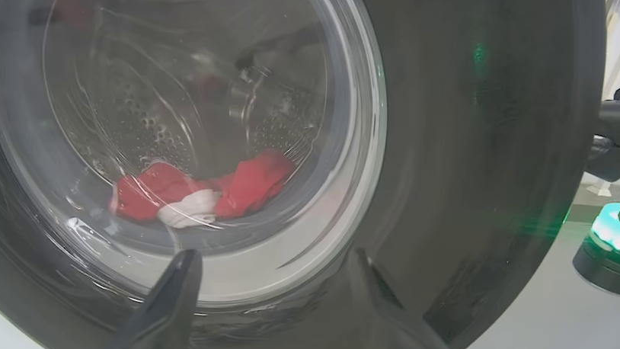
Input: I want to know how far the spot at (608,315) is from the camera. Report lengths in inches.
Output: 35.6
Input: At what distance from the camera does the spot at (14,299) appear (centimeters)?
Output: 31.5
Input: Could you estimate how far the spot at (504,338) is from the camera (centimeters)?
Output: 78.9
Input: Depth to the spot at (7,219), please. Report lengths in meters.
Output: 0.309
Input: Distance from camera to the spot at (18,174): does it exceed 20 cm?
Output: Yes
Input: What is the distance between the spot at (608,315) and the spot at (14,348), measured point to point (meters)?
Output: 1.183
